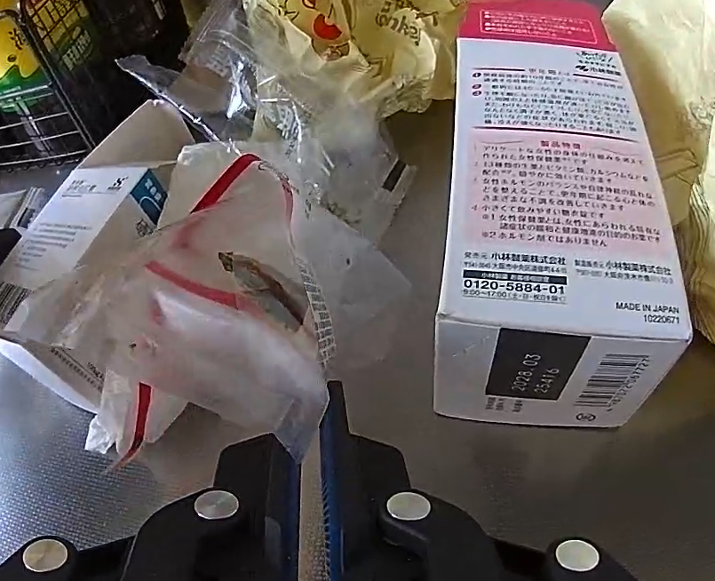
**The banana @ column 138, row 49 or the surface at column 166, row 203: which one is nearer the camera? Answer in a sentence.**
There isn't a banana in this view.

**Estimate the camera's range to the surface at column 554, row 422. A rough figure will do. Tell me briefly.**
15 cm from the camera.

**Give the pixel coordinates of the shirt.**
I'd need a view that shows the shirt, and this one doesn't.

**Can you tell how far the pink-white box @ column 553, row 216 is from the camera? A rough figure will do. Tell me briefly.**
Estimated at 12 cm.

